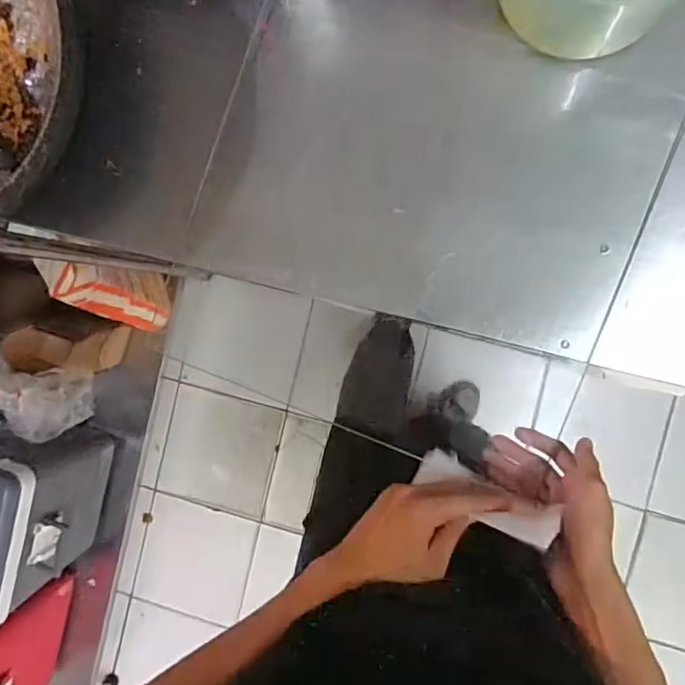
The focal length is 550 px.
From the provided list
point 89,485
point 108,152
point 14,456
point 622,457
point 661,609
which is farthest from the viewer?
point 661,609

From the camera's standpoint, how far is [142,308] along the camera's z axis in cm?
121.2

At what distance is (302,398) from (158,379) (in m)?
0.362

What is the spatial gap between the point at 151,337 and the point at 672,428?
1405 mm

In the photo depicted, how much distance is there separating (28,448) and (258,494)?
0.597m

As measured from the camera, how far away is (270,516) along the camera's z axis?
1.470 m

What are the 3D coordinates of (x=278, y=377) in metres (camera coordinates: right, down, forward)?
(-0.166, 0.089, 1.442)

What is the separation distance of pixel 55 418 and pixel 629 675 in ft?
3.349

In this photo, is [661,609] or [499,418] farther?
[661,609]

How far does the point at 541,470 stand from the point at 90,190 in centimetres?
55.1

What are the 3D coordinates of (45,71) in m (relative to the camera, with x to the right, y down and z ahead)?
(-0.288, -0.263, 0.525)

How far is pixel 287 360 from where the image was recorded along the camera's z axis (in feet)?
4.720

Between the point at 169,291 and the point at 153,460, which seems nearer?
the point at 169,291

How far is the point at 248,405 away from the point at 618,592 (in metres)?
1.119

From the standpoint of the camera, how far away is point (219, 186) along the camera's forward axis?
57.2 centimetres

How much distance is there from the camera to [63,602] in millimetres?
1348

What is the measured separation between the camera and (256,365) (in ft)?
4.708

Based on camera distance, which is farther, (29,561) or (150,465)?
(150,465)

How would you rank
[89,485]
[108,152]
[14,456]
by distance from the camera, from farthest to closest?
[89,485] > [14,456] > [108,152]

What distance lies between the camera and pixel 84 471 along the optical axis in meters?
1.234

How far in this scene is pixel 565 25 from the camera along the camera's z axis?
48.7cm

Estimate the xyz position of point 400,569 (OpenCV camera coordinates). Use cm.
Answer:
(4.7, 18.2, 45.3)

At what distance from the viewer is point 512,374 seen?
1.337 metres
